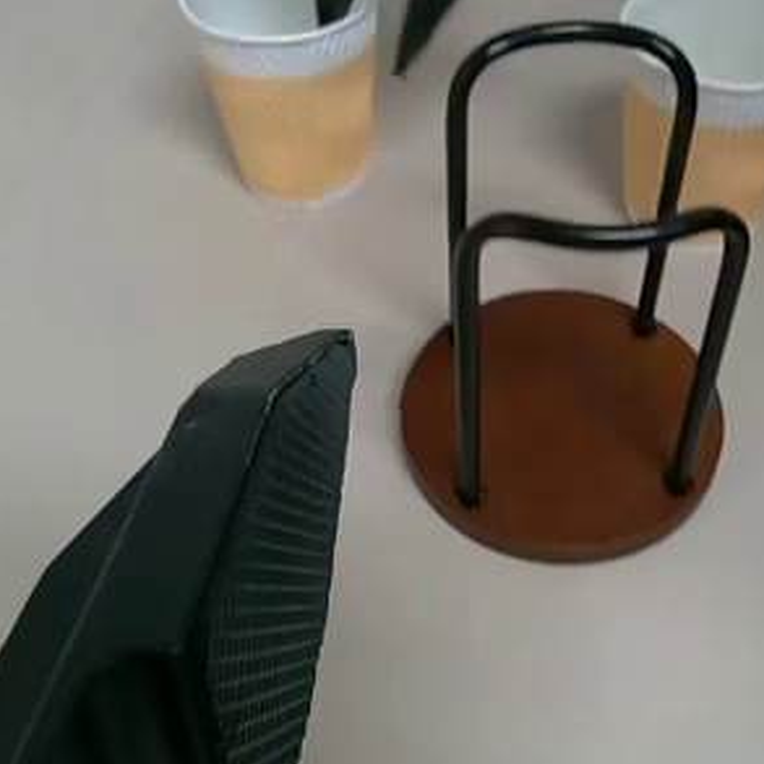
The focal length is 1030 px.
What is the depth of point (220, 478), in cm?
7.1
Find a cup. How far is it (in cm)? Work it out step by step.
Position in the image: (290, 76)
Opposite edges: (215, 96), (374, 39)
Apparent size = √((374 − 215)² + (96 − 39)²) = 169 px
Actual size ≈ 6.2 cm
Distance from the camera = focal length × actual size / apparent size = 1030 × 6.2 / 169 = 37.8 cm
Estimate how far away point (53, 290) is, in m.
0.38
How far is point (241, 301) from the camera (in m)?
0.38
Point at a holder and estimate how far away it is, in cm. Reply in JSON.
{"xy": [580, 382], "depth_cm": 34.5}
